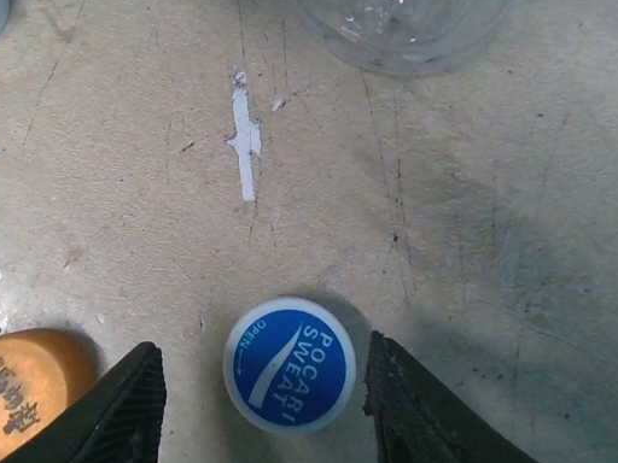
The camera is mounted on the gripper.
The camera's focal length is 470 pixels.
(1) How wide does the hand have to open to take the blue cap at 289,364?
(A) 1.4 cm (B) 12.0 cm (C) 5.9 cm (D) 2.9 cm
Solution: D
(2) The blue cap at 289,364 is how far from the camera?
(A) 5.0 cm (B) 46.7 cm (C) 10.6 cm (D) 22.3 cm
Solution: C
